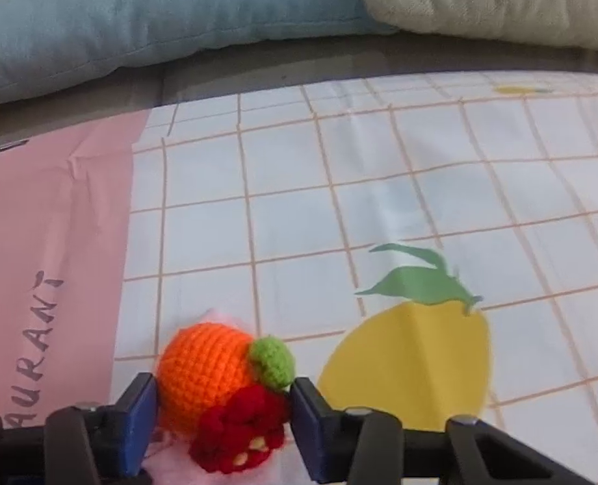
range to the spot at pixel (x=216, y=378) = 5 in.
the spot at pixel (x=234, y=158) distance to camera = 12 in.
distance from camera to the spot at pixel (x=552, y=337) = 8 in.
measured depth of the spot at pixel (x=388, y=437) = 3 in.
